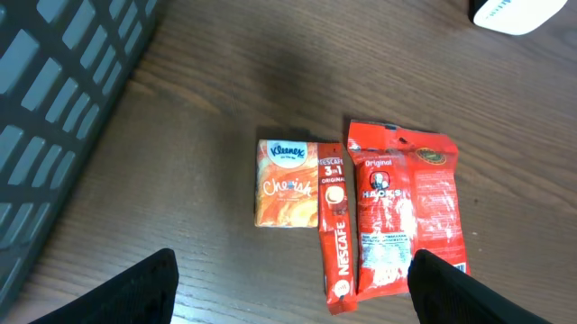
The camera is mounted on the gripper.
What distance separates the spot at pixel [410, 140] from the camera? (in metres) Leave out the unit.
0.292

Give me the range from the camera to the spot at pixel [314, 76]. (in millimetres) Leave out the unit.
305

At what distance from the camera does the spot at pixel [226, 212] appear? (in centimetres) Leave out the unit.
26.1

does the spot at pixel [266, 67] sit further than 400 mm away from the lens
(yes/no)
no

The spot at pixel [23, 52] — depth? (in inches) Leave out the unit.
4.8

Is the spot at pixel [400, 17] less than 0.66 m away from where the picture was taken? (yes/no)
yes

